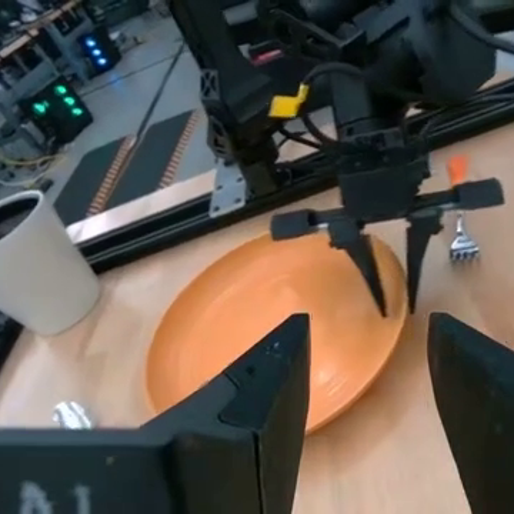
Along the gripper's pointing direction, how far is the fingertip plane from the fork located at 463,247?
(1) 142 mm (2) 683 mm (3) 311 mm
(3) 311 mm

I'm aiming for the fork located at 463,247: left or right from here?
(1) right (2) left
(1) right

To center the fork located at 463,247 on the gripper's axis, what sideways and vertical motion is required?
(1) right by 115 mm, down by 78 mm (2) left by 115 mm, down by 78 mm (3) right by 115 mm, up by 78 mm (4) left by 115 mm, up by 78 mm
(1) right by 115 mm, down by 78 mm

